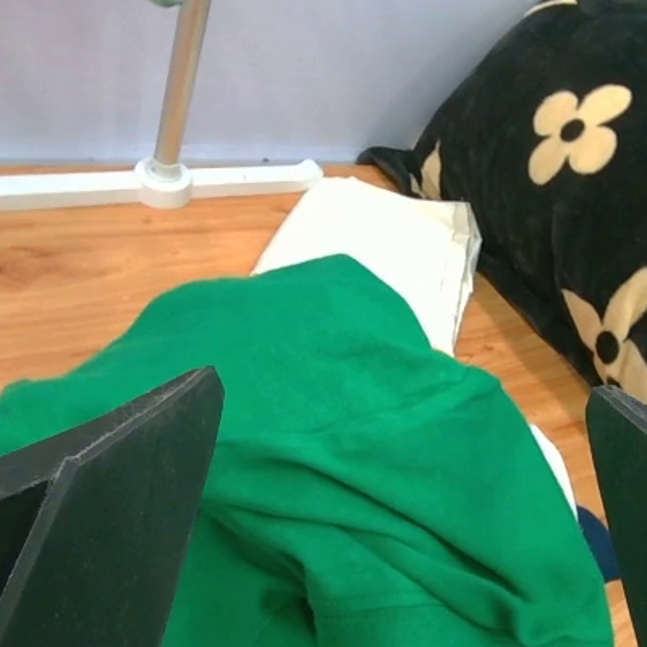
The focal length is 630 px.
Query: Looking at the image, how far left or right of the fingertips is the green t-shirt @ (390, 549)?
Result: Left by 0.4 cm
